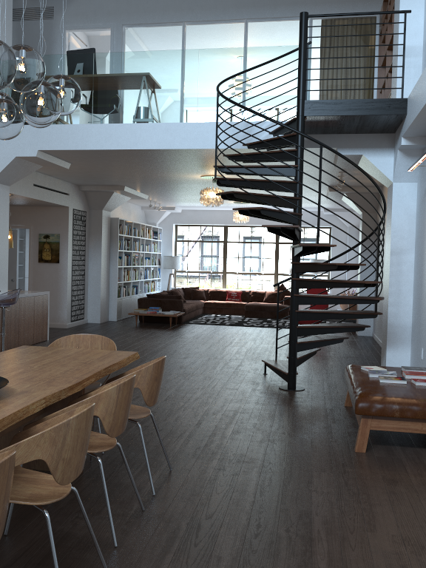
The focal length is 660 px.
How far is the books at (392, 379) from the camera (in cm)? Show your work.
Edge pixels: (378, 379), (406, 380)
Physical span ~ 24.5 cm
Span in the image = sqrt((406 - 378)**2 + (380 - 379)**2) = 28 px
Distance = focal length * physical span / span in the image = 660 * 24.5 / 28 = 577.5 cm
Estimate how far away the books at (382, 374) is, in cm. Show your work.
Edge pixels: (368, 374), (397, 373)
Physical span ~ 26.5 cm
Span in the image = sqrt((397 - 368)**2 + (374 - 373)**2) = 29 px
Distance = focal length * physical span / span in the image = 660 * 26.5 / 29 = 603.1 cm
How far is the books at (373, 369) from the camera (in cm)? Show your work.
Edge pixels: (361, 368), (386, 369)
Physical span ~ 24.9 cm
Span in the image = sqrt((386 - 361)**2 + (369 - 368)**2) = 25 px
Distance = focal length * physical span / span in the image = 660 * 24.9 / 25 = 657.4 cm
